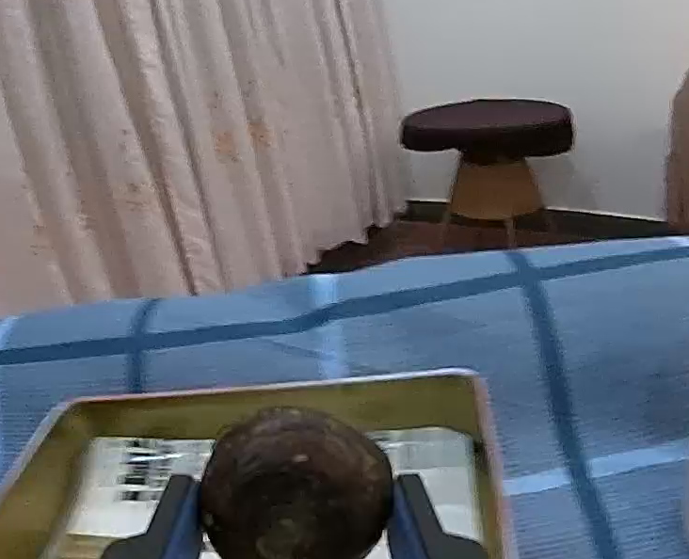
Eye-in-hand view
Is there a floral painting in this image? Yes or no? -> No.
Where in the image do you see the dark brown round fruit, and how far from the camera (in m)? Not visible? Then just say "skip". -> (296, 498), 0.10 metres
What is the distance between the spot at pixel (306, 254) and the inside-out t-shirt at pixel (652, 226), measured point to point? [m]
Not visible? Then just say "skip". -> skip
